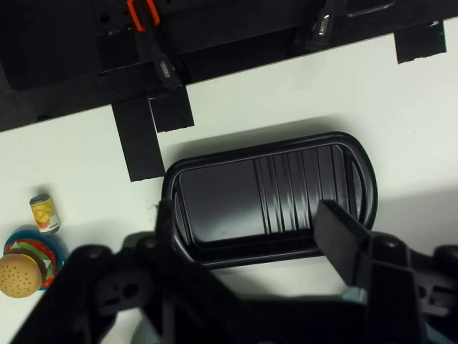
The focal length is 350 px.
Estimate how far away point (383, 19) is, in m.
0.391
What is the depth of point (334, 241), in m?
0.148
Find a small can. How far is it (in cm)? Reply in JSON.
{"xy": [45, 213], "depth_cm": 49.5}
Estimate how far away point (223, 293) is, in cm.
8.9
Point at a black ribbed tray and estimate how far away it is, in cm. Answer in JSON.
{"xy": [225, 200], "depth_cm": 47.2}
